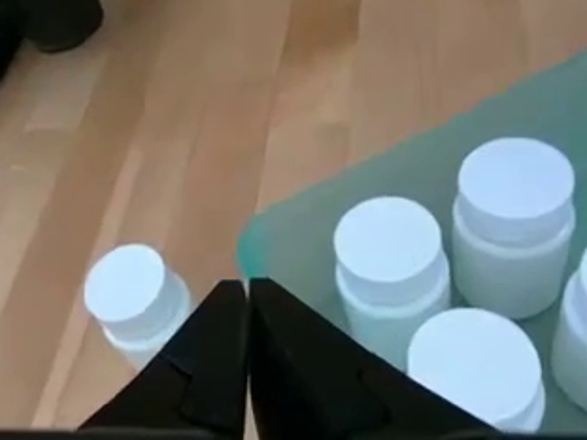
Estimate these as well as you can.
Kindly provide the distance between the surface at [4, 195] and the loose bottle at [134, 295]. I need it in meters. Digits only. -> 0.21
Work out how far the surface at [233, 163] is from the camera's viewpoint. I need it in meters. Digits only. -> 0.35
I want the one farther from the camera, the loose bottle at [134, 295] or the surface at [567, 99]. -> surface at [567, 99]
Find the distance between the surface at [233, 163] and the surface at [182, 159]. I need it in meters. Digits only. -> 0.03
Tell me which of the surface at [201, 46] and the surface at [548, 170] sits nearer to the lens. -> surface at [548, 170]
How far away does the surface at [182, 159] sit from the point where this was shot? I need it in meters. Digits only. -> 0.36
